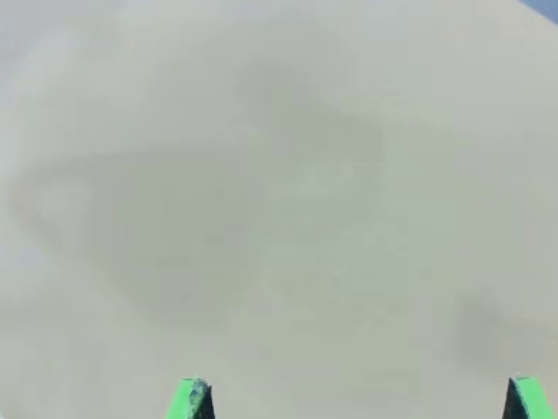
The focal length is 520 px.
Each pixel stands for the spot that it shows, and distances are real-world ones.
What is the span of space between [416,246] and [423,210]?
0.092 feet

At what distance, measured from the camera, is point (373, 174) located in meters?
0.394

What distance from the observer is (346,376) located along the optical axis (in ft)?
1.178

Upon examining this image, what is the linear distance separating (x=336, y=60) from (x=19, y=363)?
0.385m

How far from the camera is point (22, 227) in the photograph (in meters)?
0.450

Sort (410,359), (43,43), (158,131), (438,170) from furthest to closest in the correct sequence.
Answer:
(43,43) > (158,131) > (438,170) > (410,359)

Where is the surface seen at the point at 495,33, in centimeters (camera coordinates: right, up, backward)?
(18.3, 15.6, -40.7)

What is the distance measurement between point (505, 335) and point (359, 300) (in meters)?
0.111

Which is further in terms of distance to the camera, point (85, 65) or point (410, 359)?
point (85, 65)

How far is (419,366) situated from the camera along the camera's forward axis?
1.148ft

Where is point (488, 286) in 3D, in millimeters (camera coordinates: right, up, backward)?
(152, -55, -354)

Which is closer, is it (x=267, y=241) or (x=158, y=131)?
(x=267, y=241)

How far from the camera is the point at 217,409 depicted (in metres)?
0.372

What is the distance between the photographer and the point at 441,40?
1.357ft

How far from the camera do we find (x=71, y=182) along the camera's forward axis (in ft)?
1.473

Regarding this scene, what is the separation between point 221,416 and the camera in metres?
0.370

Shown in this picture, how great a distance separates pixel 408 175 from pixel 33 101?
1.219 feet

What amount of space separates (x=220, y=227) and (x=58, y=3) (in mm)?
334

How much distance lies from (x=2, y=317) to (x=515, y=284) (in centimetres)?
44.4

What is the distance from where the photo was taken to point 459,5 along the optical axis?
1.380 feet

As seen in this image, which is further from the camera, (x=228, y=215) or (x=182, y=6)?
(x=182, y=6)

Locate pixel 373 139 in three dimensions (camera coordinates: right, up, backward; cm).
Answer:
(7.3, 5.5, -40.1)

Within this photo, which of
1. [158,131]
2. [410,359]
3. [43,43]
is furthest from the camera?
[43,43]
